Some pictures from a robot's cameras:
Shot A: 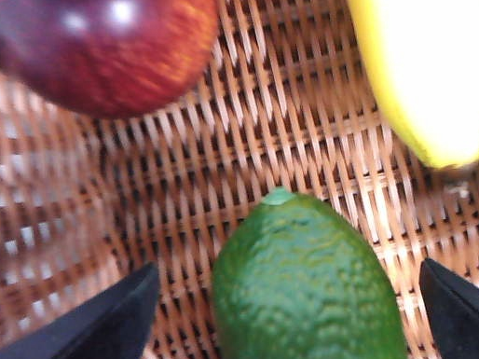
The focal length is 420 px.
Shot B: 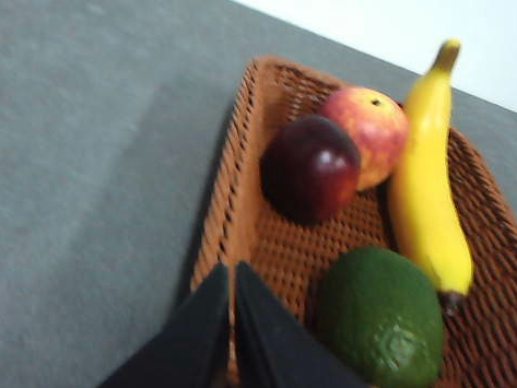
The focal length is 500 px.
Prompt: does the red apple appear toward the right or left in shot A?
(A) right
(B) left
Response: (B) left

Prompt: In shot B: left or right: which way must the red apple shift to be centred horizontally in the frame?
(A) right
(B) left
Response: (B) left

